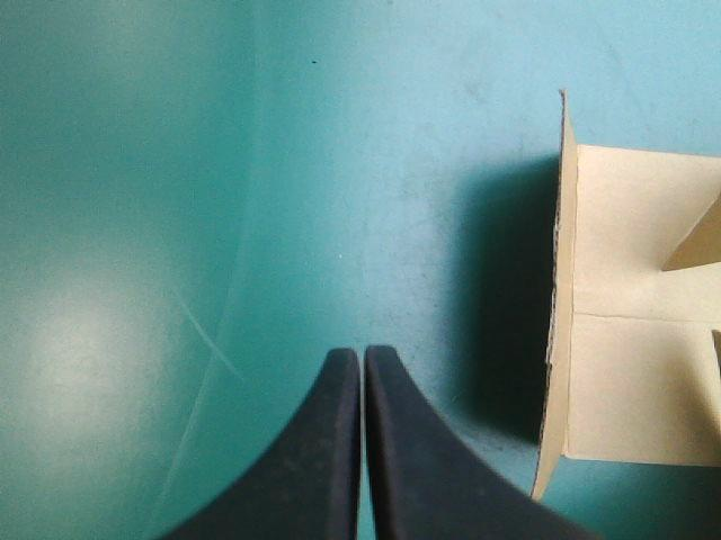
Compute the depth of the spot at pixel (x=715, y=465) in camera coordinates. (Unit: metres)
about 0.317 m

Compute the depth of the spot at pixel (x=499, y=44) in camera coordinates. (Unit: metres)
about 0.335 m

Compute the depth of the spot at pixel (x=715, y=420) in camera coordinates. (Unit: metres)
about 0.318 m

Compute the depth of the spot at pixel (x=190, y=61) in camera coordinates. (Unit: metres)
about 0.321 m

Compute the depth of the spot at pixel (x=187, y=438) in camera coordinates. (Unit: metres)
about 0.301 m

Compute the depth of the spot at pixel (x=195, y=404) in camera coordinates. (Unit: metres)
about 0.303 m

